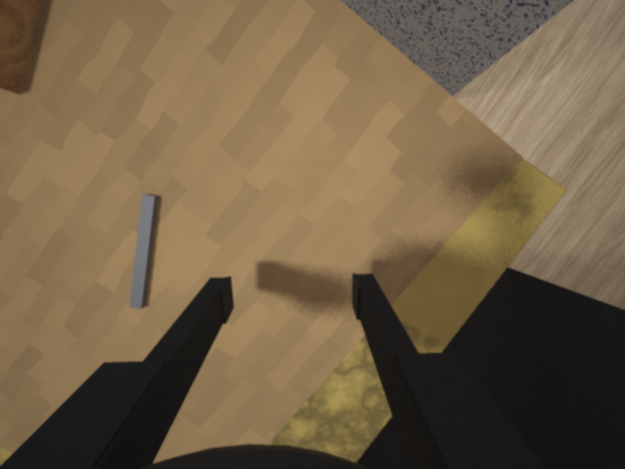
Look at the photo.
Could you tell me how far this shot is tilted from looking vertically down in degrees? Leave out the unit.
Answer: 7
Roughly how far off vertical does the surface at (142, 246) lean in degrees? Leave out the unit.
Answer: 90
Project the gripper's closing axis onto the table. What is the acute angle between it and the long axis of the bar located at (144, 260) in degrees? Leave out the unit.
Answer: 78
